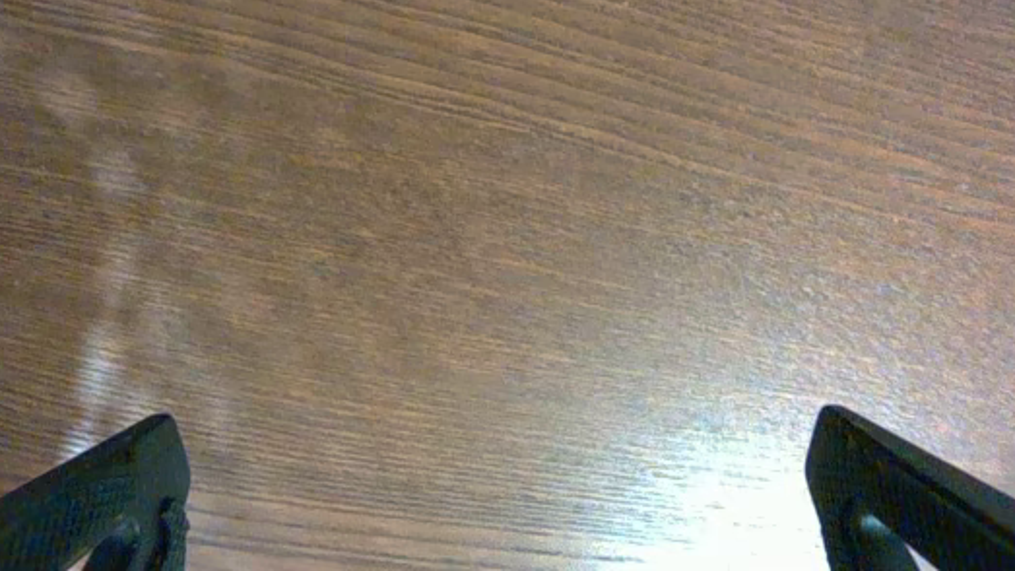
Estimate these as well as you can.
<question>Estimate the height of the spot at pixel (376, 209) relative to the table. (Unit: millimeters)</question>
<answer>0 millimetres</answer>
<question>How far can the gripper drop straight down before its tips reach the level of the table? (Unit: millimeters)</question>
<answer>124 millimetres</answer>
